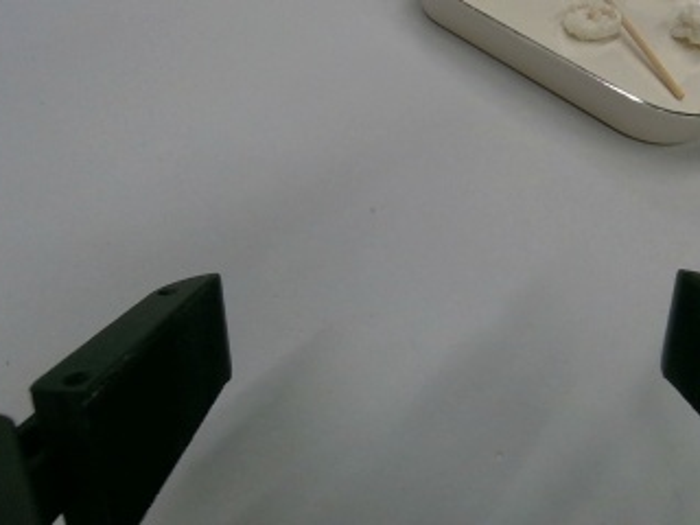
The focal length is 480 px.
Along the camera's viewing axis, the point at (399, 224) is 15 cm out.
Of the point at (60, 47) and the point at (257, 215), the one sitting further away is the point at (60, 47).
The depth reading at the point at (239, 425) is 11 cm.
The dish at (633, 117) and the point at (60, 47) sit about 22 cm from each other.
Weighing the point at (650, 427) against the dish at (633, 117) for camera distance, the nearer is the point at (650, 427).
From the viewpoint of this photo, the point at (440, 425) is 11 cm away.
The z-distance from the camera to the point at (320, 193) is 15 cm.
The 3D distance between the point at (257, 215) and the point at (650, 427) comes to 12 cm.
